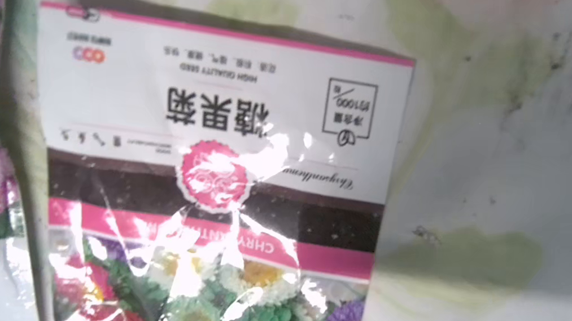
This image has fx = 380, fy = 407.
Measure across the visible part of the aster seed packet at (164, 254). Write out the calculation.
Real span ≈ 11.5 cm
Edge pixels: (50, 236), (366, 288)
Span in pixels = √((366 − 50)² + (288 − 236)²) = 320 px
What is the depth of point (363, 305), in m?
0.13
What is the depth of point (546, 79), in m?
0.11
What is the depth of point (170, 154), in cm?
12.7
